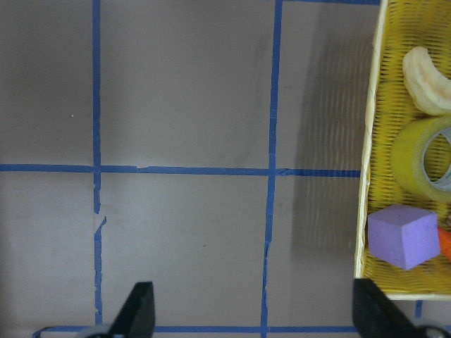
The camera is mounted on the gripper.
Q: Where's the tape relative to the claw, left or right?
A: Right.
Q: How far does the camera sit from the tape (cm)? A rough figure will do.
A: Approximately 42 cm.
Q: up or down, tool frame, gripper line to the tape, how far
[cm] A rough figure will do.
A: Up by 6 cm.
